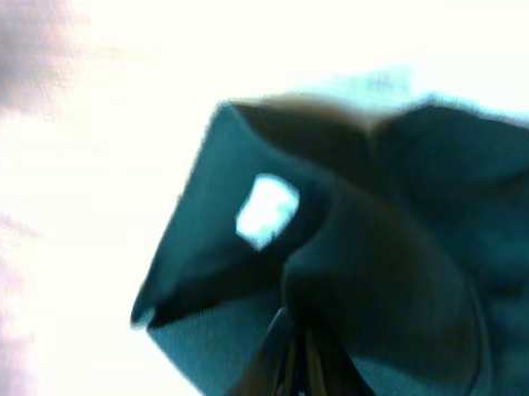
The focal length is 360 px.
### Judging by the image, how wide do you think the small white logo is in mm?
27

### Depth reading at the fabric near x=515, y=281 in mm?
172

### What is the depth value of the small white logo in mm?
191

